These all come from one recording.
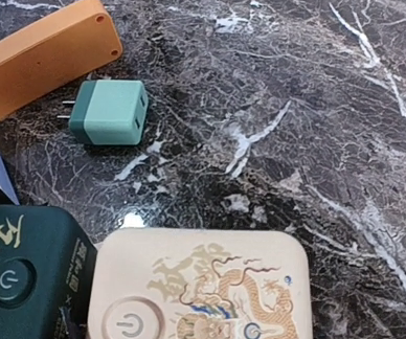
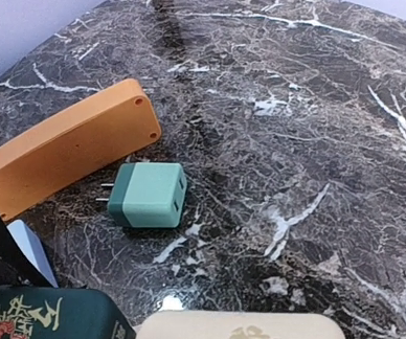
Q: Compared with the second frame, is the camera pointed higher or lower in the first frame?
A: Lower.
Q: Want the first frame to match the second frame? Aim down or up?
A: Up.
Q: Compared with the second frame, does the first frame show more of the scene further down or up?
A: Down.
